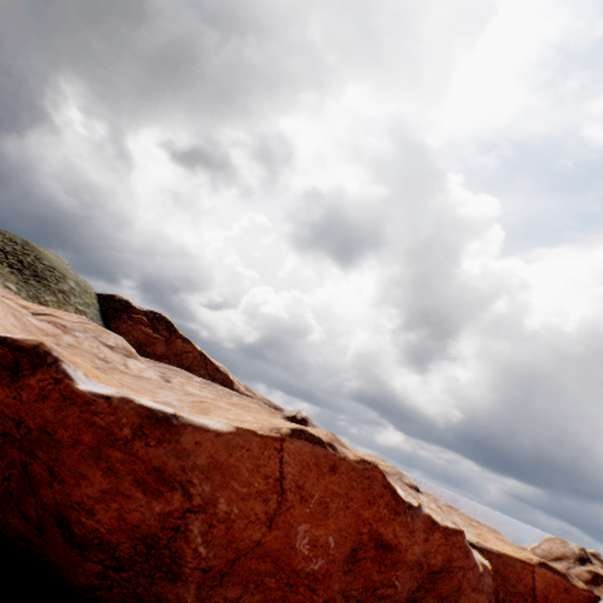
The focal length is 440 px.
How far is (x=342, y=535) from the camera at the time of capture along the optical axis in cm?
1621

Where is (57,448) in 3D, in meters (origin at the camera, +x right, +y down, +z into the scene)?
(-7.41, 4.48, 12.73)

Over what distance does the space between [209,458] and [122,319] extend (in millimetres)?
51374

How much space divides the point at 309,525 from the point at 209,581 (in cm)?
383

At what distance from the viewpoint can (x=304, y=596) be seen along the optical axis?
621 inches

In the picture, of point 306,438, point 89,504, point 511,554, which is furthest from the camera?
point 511,554

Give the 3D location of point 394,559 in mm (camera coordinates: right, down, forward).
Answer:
(4037, 11217, 18440)

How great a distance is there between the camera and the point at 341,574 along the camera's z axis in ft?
55.0

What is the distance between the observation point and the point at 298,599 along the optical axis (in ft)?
51.6

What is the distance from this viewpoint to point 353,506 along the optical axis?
16502mm

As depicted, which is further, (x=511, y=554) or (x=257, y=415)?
(x=511, y=554)

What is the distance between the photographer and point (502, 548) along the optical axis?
3572cm

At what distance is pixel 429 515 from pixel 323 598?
6.89 meters

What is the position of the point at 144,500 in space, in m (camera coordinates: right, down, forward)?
(-4.71, 6.02, 12.64)

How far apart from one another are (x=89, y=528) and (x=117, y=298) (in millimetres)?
52257

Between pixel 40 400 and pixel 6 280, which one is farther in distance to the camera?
pixel 6 280

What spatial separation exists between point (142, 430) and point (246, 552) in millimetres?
5804

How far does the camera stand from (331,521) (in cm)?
1579

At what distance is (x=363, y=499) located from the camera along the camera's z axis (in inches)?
662

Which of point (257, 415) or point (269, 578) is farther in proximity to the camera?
point (257, 415)

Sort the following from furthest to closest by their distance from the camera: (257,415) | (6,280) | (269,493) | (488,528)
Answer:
1. (488,528)
2. (6,280)
3. (257,415)
4. (269,493)

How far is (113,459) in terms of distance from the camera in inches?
493

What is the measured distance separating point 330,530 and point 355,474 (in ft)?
7.31
